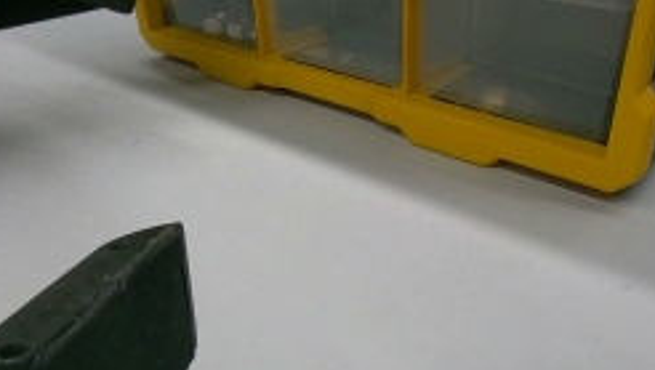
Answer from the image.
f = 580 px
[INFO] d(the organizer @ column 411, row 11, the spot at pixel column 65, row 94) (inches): 10
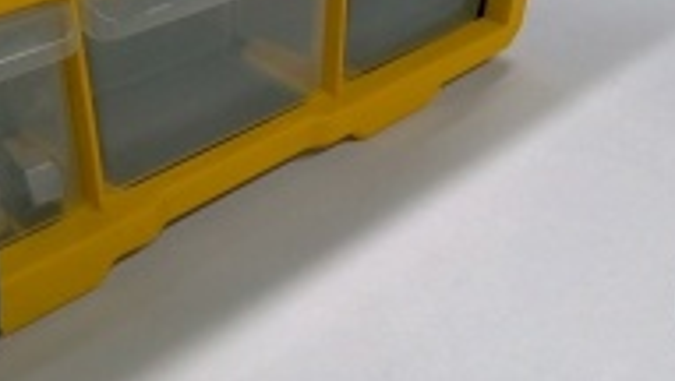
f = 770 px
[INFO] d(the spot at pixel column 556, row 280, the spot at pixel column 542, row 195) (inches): 2
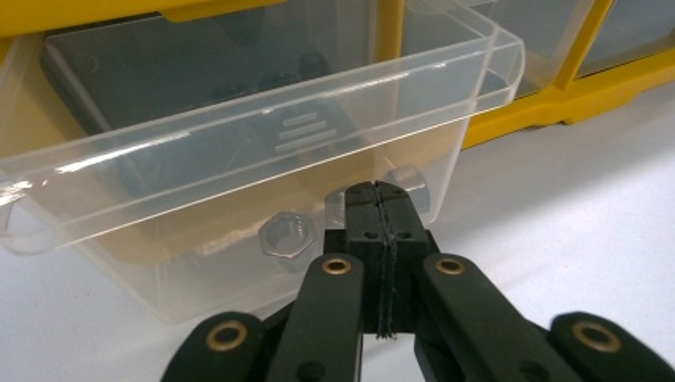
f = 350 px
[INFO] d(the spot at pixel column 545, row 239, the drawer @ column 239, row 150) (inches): 6
